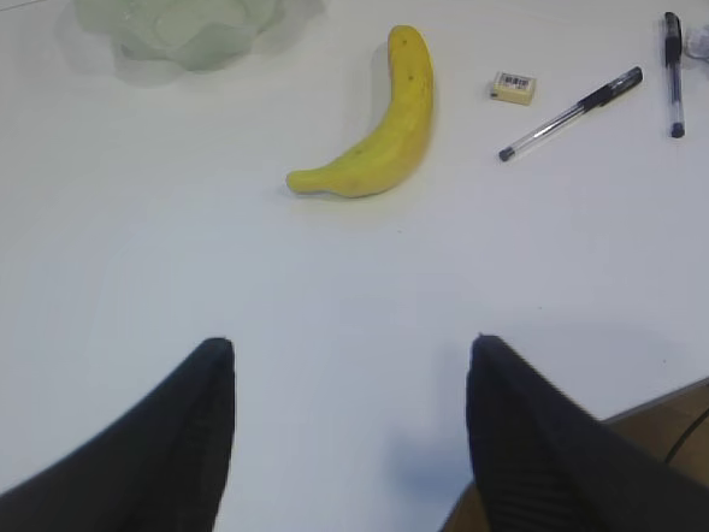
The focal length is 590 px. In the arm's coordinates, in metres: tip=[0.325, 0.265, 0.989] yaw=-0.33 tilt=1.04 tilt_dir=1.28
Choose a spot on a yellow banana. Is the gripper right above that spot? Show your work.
Yellow banana: at (382, 129)
Spot straight below the gripper: below the image
Error right in the image ~ 0.016 m
Error up in the image ~ 0.269 m
Image right, in the arm's axes = (cos(yaw), sin(yaw)) = (cos(-0.33), sin(-0.33)) = (0.946, -0.324)
Image up, in the arm's axes = (-sin(yaw), cos(yaw)) = (0.324, 0.946)
Move = error right * image right + error up * image up = 0.016 * (0.946, -0.324) + 0.269 * (0.324, 0.946) = (0.102, 0.249) m
Goal = tip + move = (0.325, 0.265) + (0.102, 0.249) = (0.427, 0.514) m
Length of the move = sqrt(0.102**2 + 0.249**2) = 0.269 m
Lined up (within 0.02 m)? 0.269 >= 0.02, so no
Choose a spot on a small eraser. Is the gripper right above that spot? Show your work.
Small eraser: at (514, 87)
Spot straight below the gripper: below the image
Error right in the image ~ 0.123 m
Error up in the image ~ 0.334 m
Image right, in the arm's axes = (cos(yaw), sin(yaw)) = (cos(-0.33), sin(-0.33)) = (0.946, -0.324)
Image up, in the arm's axes = (-sin(yaw), cos(yaw)) = (0.324, 0.946)
Move = error right * image right + error up * image up = 0.123 * (0.946, -0.324) + 0.334 * (0.324, 0.946) = (0.225, 0.276) m
Goal = tip + move = (0.325, 0.265) + (0.225, 0.276) = (0.550, 0.541) m
Length of the move = sqrt(0.225**2 + 0.276**2) = 0.356 m
Lined up (within 0.02 m)? 0.356 >= 0.02, so no
